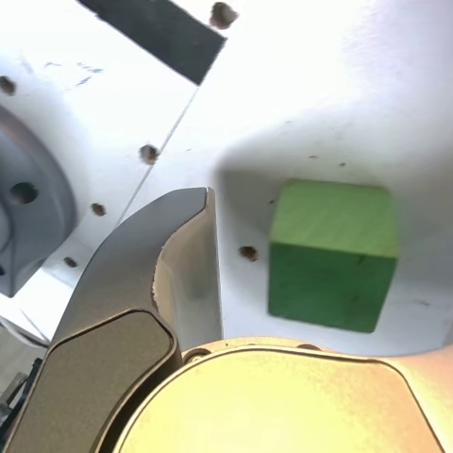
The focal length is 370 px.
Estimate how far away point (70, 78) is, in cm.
15.1
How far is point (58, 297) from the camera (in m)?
0.27
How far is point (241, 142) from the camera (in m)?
0.15
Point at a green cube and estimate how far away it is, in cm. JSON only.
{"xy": [333, 254], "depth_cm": 11.8}
